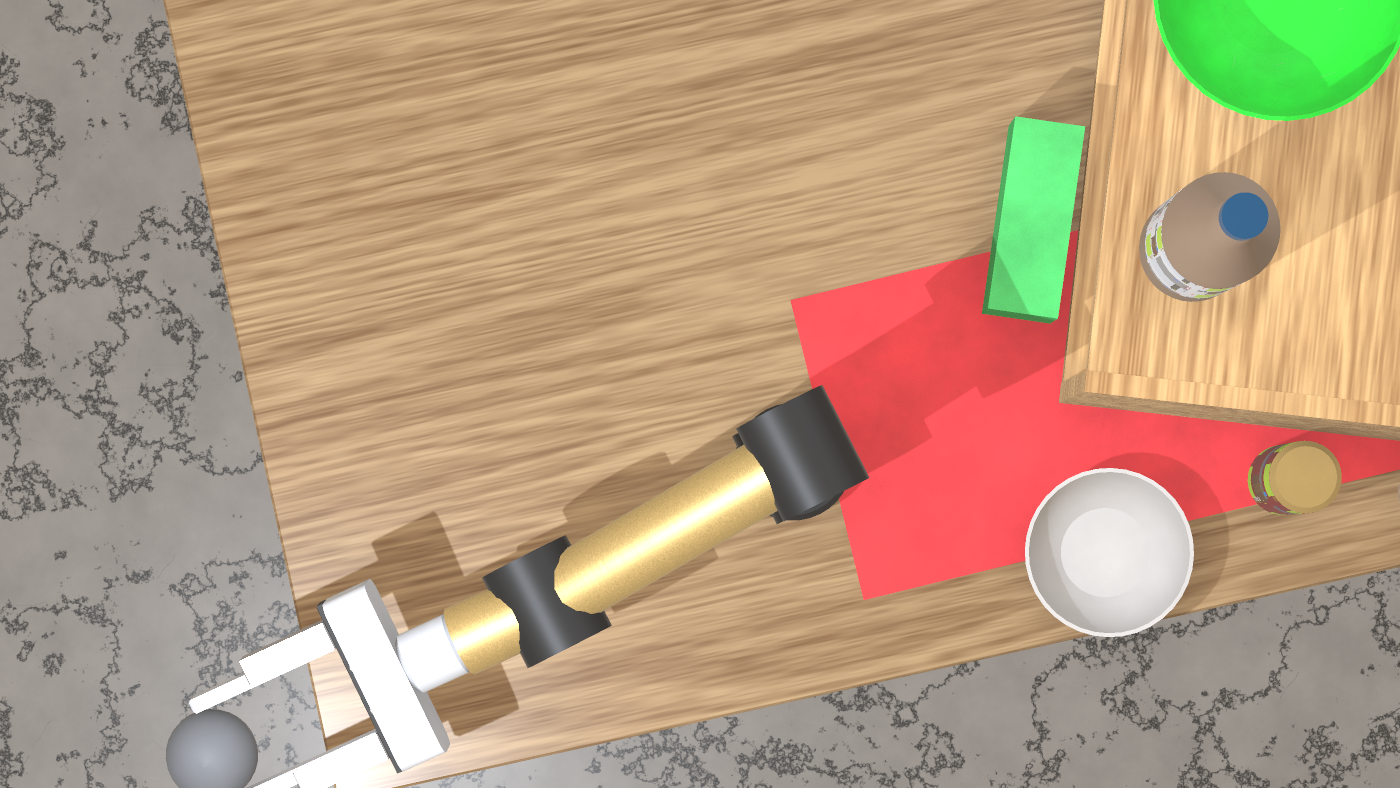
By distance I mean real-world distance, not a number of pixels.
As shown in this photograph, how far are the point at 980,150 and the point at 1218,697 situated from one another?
3.467 ft

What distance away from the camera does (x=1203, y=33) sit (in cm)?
309.9

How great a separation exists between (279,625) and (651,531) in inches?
47.98

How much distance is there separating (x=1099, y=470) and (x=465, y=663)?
51.2 centimetres

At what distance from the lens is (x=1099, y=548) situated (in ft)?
10.876

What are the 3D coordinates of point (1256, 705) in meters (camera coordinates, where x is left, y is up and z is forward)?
(-0.539, -0.301, 4.228)

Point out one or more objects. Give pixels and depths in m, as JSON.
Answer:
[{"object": "ball", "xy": [211, 751], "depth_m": 3.137}, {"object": "bottle", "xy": [1210, 237], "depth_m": 2.869}]

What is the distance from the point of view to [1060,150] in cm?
325.9

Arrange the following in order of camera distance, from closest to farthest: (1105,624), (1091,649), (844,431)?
(844,431), (1105,624), (1091,649)

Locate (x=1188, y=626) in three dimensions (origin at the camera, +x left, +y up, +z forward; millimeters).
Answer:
(-473, -225, 4231)

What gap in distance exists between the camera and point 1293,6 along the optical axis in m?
3.106

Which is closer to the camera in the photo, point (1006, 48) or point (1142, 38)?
point (1142, 38)

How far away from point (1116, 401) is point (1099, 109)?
25.2 centimetres

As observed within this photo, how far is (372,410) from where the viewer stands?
3325 millimetres

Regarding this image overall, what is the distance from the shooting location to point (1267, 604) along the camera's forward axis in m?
4.231

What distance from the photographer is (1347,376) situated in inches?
122.05

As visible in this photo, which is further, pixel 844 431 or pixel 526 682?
pixel 526 682

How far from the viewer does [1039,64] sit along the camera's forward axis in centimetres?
333.4
